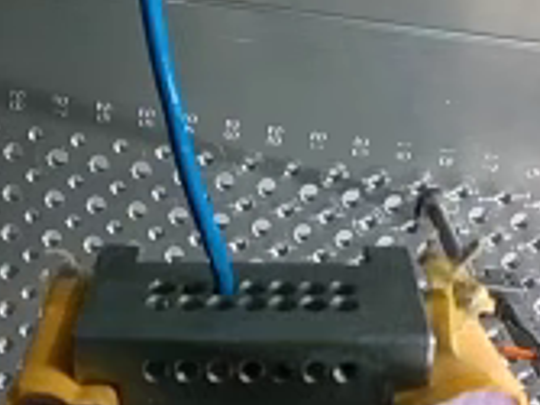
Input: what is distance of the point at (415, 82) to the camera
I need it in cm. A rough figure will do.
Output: About 44 cm
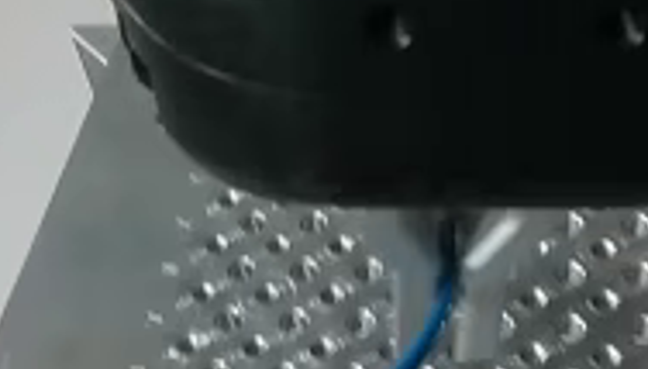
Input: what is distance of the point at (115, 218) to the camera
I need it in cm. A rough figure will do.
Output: About 35 cm
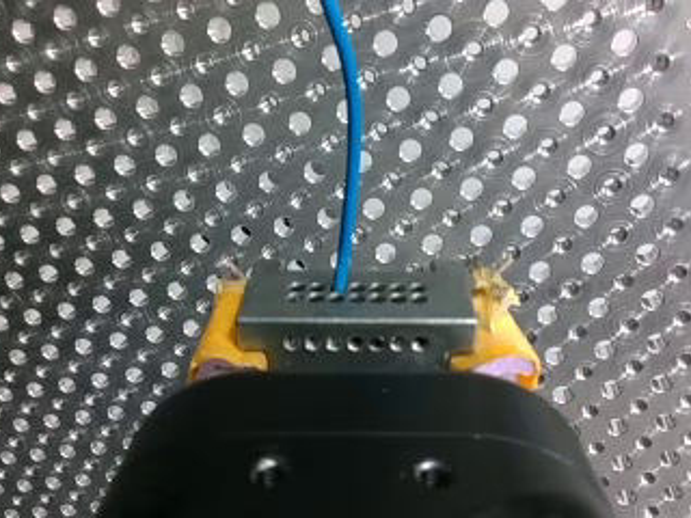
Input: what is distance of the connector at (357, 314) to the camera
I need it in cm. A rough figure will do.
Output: About 12 cm
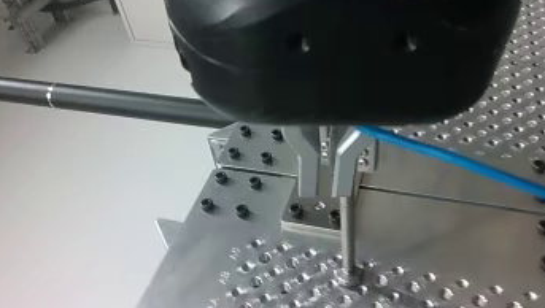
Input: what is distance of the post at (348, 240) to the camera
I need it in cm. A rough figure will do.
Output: About 29 cm
